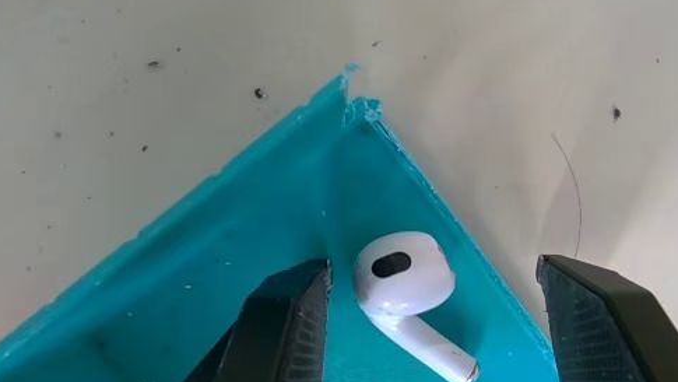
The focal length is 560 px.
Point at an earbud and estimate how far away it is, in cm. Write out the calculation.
Pixel: (403, 272)
Edge pixels: (391, 235), (426, 364)
Size in pixels = sqrt((426 - 391)^2 + (364 - 235)^2) = 134 px
Physical size ≈ 2.5 cm
Distance = focal length * physical size / size in pixels = 560 * 2.5 / 134 = 10.4 cm
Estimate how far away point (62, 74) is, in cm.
10.3
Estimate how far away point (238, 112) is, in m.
0.102
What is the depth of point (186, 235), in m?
0.097
